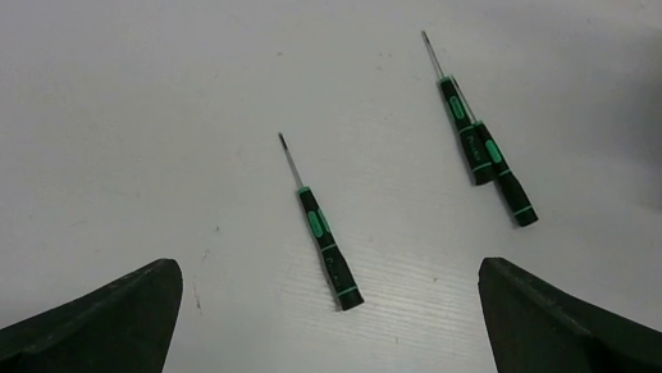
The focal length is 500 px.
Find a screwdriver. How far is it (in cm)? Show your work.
Location: (521, 209)
Opposite edges: (422, 36), (530, 224)
Size in pixels = √((530 − 422)² + (224 − 36)²) = 217 px
Physical size ≈ 18.7 cm
Depth = focal length × physical size / size in pixels = 500 × 18.7 / 217 = 43.1 cm
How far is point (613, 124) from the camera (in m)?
0.466
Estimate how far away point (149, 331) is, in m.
0.127
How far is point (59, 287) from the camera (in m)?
0.333
